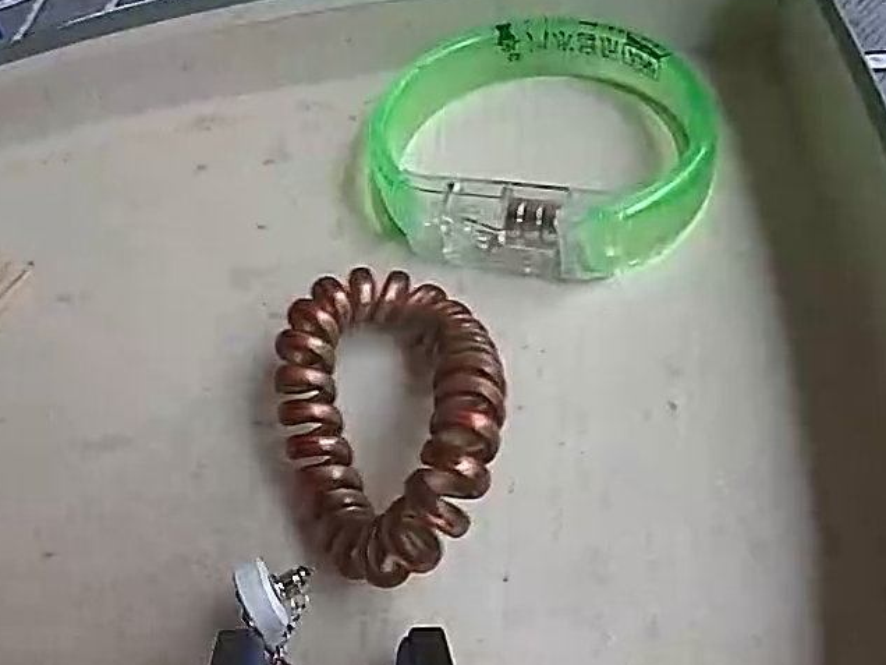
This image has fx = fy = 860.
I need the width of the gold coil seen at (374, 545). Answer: Around 3.8 cm.
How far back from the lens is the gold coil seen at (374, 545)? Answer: Around 13.1 cm.
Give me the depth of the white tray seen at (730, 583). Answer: Around 12.5 cm.
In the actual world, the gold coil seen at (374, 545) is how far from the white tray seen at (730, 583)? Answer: Around 5.8 cm.
